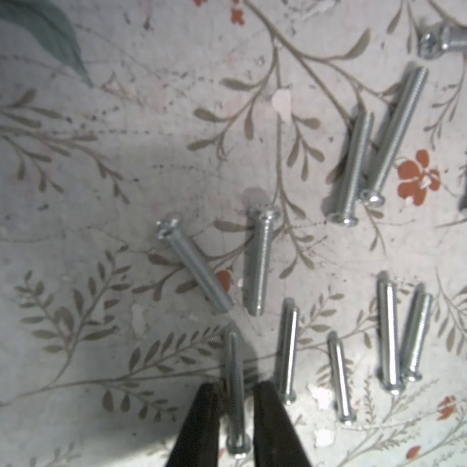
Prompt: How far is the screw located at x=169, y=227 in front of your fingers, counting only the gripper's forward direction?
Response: 0.7 cm.

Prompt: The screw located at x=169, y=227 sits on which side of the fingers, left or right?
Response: Left.

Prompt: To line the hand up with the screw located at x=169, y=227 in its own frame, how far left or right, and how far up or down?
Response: 1.7 cm left, 5.6 cm up.

